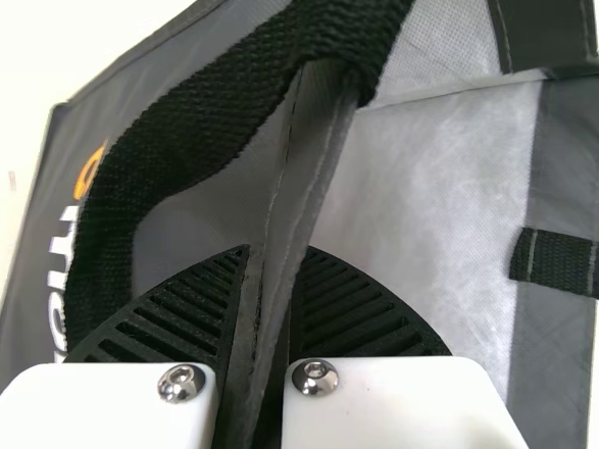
Give me the range from the camera to the spot at (84, 28).
A. 49.6 centimetres B. 25.2 centimetres
Answer: A
I need the actual distance from the spot at (84, 28) to the spot at (30, 44), not the on-screen one.
A. 6.7 centimetres B. 3.4 centimetres C. 1.7 centimetres D. 13.0 centimetres
Answer: A
Quick one: depth of the spot at (49, 42)?
A. 47.2 centimetres B. 30.5 centimetres C. 19.6 centimetres D. 12.7 centimetres
Answer: A
